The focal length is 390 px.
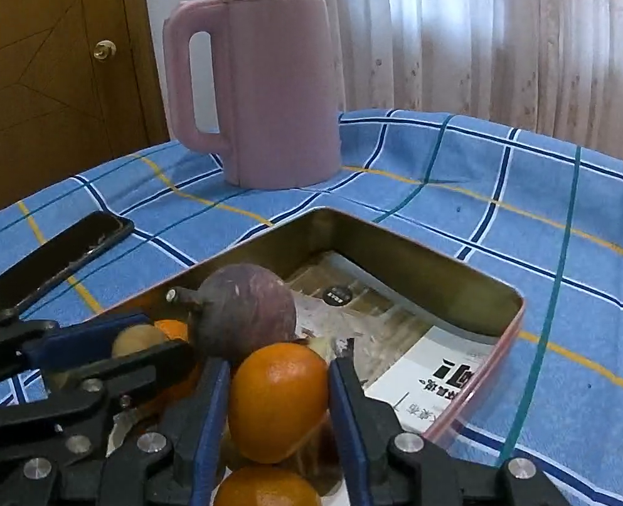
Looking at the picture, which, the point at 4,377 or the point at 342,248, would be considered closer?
the point at 4,377

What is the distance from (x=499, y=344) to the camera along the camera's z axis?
14.4cm

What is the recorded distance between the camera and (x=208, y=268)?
21.0cm

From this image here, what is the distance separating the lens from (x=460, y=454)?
0.484 ft

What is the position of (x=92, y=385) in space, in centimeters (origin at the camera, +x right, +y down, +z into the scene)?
(-6.8, 4.2, 10.2)

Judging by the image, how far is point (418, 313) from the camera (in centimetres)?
22.8

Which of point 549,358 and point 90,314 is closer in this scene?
point 549,358

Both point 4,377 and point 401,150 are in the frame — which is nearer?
point 4,377

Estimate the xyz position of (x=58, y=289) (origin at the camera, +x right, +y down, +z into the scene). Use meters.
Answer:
(-0.208, 0.029, 0.269)

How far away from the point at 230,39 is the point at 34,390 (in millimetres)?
344

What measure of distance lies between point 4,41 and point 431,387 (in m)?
1.16

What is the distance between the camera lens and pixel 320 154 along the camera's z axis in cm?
40.6

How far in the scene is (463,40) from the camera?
3.343 feet

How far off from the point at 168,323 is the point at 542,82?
1491 millimetres

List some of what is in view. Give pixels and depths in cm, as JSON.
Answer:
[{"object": "orange", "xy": [278, 402], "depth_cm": 10.6}]

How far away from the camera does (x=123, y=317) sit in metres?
0.15

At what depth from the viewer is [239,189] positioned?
16.16 inches

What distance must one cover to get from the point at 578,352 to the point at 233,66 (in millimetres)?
377
